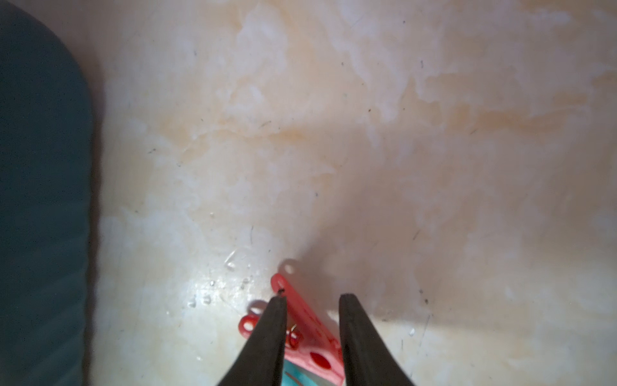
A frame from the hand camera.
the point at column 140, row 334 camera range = 0.117 m
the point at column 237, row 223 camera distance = 0.110 m
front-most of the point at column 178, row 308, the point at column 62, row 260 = The point at column 62, row 260
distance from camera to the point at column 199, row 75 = 0.105 m
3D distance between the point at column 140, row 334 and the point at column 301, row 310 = 0.090 m
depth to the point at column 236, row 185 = 0.109 m
